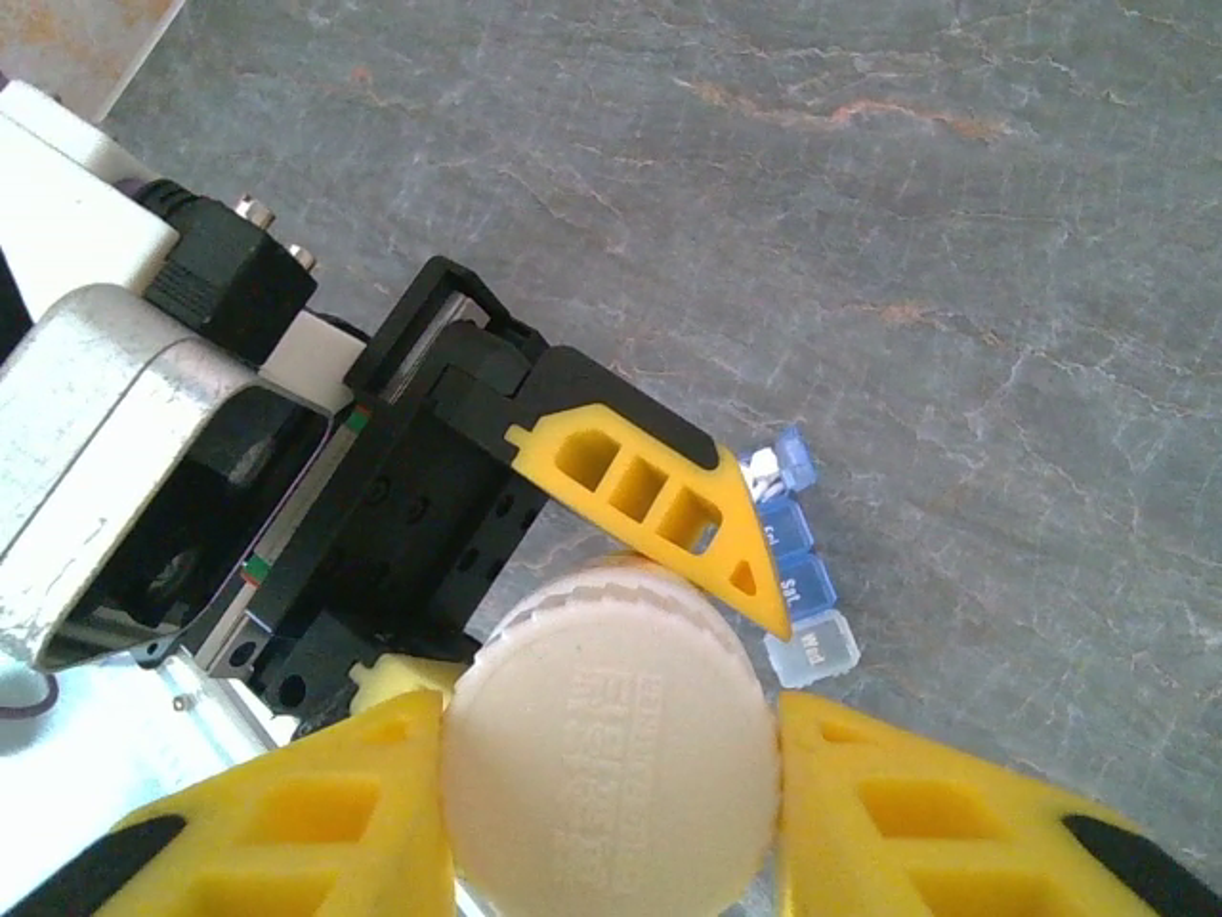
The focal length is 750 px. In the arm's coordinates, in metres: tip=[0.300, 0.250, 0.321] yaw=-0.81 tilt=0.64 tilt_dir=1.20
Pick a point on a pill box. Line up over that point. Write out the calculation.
Pill box: at (799, 574)
Spot straight below the gripper: (621, 733)
Error right in the picture ≈ 0.001 m
Error up in the picture ≈ 0.009 m
Picture right, in the arm's axes = (cos(yaw), sin(yaw)) = (cos(-0.81), sin(-0.81)) = (0.689, -0.724)
Picture up, in the arm's axes = (-sin(yaw), cos(yaw)) = (0.724, 0.689)
Move = error right × picture right + error up × picture up = 0.001 × (0.689, -0.724) + 0.009 × (0.724, 0.689) = (0.007, 0.005) m
Target = tip + move = (0.300, 0.250) + (0.007, 0.005) = (0.307, 0.255) m
Length of the move = √(0.007² + 0.005²) = 0.009 m
Lined up before the move (within 0.02 m)? 0.009 < 0.02, so yes
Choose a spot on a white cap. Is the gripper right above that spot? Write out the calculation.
White cap: at (611, 736)
Spot straight below the gripper: (621, 733)
Error right in the picture ≈ 0.003 m
Error up in the picture ≈ 0.004 m
Picture right, in the arm's axes = (cos(yaw), sin(yaw)) = (cos(-0.81), sin(-0.81)) = (0.689, -0.724)
Picture up, in the arm's axes = (-sin(yaw), cos(yaw)) = (0.724, 0.689)
Move = error right × picture right + error up × picture up = 0.003 × (0.689, -0.724) + 0.004 × (0.724, 0.689) = (0.005, 0.001) m
Target = tip + move = (0.300, 0.250) + (0.005, 0.001) = (0.305, 0.251) m
Length of the move = √(0.005² + 0.001²) = 0.005 m
Lined up (within 0.02 m)? 0.005 < 0.02, so yes
